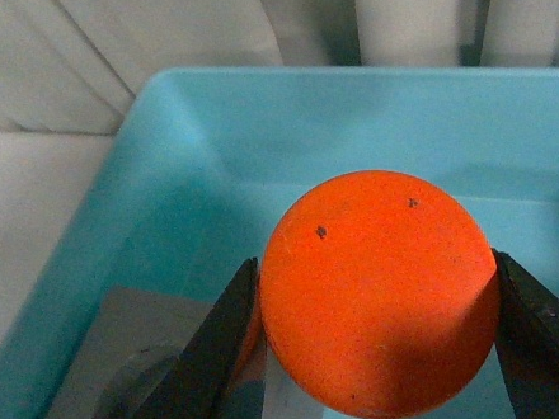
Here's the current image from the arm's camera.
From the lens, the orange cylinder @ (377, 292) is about 3.4 in away.
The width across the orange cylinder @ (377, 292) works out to 1.7 in.
